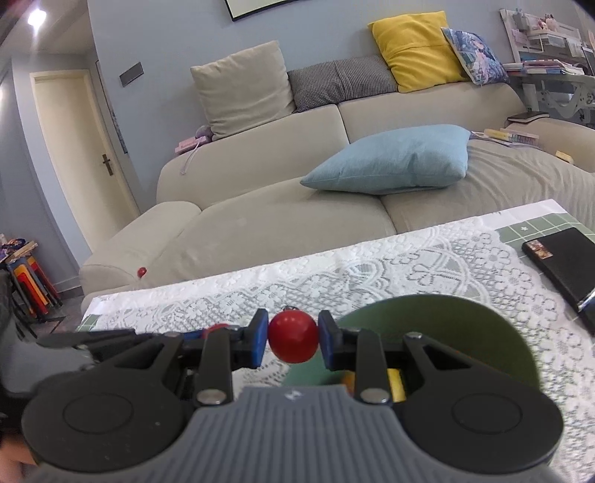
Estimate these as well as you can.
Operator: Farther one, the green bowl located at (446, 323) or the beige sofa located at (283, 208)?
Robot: beige sofa
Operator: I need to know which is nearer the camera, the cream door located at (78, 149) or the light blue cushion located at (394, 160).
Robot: light blue cushion
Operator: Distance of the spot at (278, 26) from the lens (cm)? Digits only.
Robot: 106.8
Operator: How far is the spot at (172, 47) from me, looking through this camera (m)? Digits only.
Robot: 1.134
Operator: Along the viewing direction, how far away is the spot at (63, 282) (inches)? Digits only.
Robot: 78.1
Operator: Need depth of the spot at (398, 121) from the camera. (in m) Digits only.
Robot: 1.068
